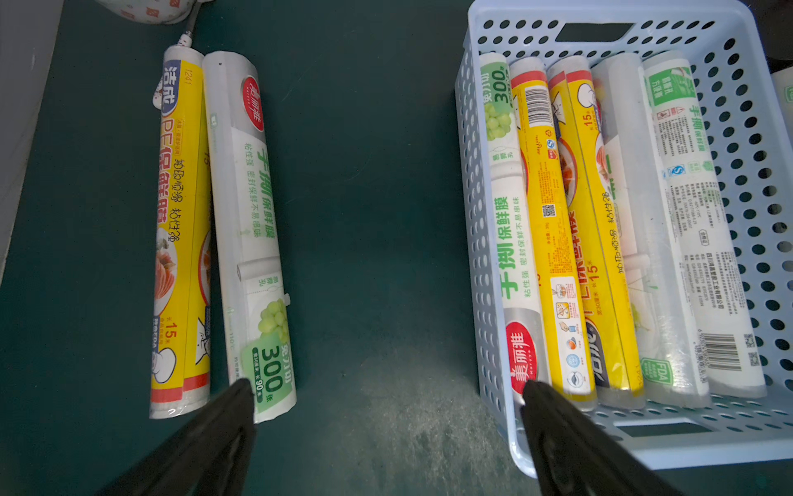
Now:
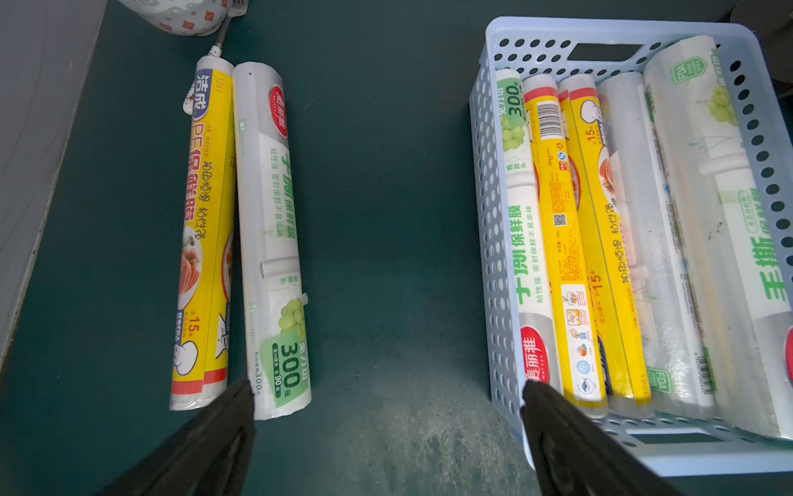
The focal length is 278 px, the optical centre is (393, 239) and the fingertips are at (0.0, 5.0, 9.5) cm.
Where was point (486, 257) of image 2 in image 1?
[473, 251]
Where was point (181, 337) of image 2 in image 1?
[158, 343]
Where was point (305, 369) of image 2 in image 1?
[288, 372]
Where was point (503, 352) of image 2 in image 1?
[490, 348]
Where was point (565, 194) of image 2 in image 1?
[554, 184]
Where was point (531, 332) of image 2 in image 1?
[518, 327]
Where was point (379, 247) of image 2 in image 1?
[363, 243]
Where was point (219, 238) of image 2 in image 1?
[194, 239]
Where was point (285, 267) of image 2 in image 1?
[264, 268]
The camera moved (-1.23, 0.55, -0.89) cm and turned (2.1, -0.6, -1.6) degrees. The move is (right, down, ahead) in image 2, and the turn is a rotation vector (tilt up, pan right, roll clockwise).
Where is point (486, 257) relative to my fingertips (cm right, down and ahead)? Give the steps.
In image 1: (473, 251)
Lens distortion: small
Without the rotation = (473, 251) rotated by (-2.1, 0.6, 1.6) degrees = (476, 264)
Shift in x = 476 - 486 = -10 px
Pixels from centre = 476 - 393 = 83 px
Depth = (focal length * move right - pixels from centre * move ahead) / shift = (278 * (-1.23) - 83 * (-0.89)) / (-10) = (-341.94 - (-73.87)) / (-10) = -268.07 / (-10) = 26.8 cm
Right of the camera = (x - centre x) * depth / focal length = (486 - 393) * 26.8 / 278 = 9.0 cm
Down from the camera = (y - centre y) * depth / focal length = (257 - 239) * 26.8 / 278 = 1.7 cm
From the fingertips = (right, down, depth) - fingertips = (9.0, 1.7, 26.8) - (0.0, 5.0, 9.5) = (9.0, -3.3, 17.3) cm
Between the fingers? no
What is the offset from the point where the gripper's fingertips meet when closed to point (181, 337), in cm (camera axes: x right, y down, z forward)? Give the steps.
In image 1: (158, 343)
Lens distortion: small
Without the rotation = (158, 343) rotated by (-2.1, 0.6, 1.6) degrees = (157, 347)
Shift in x = 157 - 181 = -24 px
Pixels from centre = 157 - 393 = -236 px
Depth = (focal length * move right - pixels from centre * move ahead) / shift = (278 * (-1.23) - (-236) * (-0.89)) / (-24) = (-341.94 - 210.04) / (-24) = -551.98 / (-24) = 23.0 cm
Right of the camera ≈ -17.5 cm
Down from the camera ≈ 7.6 cm
From the fingertips = (right, down, depth) - fingertips = (-17.5, 7.6, 23.0) - (0.0, 5.0, 9.5) = (-17.5, 2.6, 13.5) cm
Between the fingers? no
